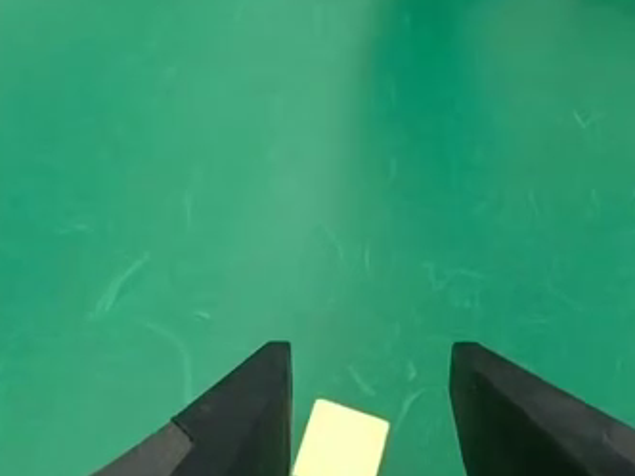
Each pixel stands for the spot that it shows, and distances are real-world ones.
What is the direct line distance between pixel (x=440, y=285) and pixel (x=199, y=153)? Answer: Approximately 14.0 cm.
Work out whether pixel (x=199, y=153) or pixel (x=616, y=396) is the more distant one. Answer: Pixel (x=199, y=153).
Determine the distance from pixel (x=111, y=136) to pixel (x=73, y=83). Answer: Approximately 4.4 cm.
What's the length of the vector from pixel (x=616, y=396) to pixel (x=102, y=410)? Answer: Approximately 22.5 cm.
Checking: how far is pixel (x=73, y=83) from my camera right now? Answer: Approximately 33.8 cm.
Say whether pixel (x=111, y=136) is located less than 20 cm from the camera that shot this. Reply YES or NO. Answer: NO.
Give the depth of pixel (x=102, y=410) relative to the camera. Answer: Approximately 24.6 cm.
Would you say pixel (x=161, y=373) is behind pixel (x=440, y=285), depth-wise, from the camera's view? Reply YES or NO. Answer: NO.
